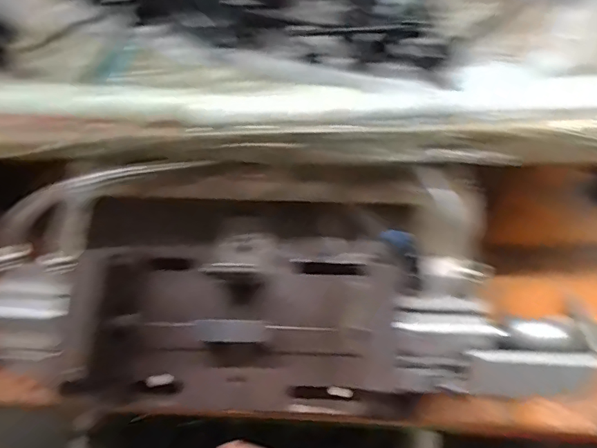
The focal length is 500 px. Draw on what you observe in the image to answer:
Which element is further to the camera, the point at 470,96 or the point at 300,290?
the point at 300,290

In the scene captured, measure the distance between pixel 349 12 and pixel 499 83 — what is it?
12.4 centimetres

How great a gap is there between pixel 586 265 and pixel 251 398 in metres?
0.278

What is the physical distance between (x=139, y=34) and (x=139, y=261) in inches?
5.84

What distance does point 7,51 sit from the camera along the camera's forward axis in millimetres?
344

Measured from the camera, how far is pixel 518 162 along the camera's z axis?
29.8cm

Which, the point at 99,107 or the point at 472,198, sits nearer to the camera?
the point at 99,107

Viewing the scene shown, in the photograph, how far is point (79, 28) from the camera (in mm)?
354

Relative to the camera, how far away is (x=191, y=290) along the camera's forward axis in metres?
0.353

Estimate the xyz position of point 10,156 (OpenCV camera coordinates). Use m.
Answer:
(-0.171, -0.040, 0.321)

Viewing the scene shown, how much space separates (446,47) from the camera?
0.315 m

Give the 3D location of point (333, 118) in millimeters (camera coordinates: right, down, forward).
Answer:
(21, -60, 289)

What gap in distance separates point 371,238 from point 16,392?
0.277 m

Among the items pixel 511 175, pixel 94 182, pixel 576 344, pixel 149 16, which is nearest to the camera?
pixel 576 344

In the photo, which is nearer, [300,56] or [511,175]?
[300,56]

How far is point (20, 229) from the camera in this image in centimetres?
31.7

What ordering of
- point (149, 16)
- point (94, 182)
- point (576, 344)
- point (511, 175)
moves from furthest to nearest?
1. point (511, 175)
2. point (149, 16)
3. point (94, 182)
4. point (576, 344)

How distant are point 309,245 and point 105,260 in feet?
0.439

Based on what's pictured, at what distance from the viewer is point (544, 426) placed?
0.337 metres

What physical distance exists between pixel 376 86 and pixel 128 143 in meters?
0.152

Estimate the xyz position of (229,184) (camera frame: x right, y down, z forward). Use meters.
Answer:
(-0.053, -0.031, 0.409)

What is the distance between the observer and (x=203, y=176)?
404 mm

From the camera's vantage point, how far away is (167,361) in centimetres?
34.6
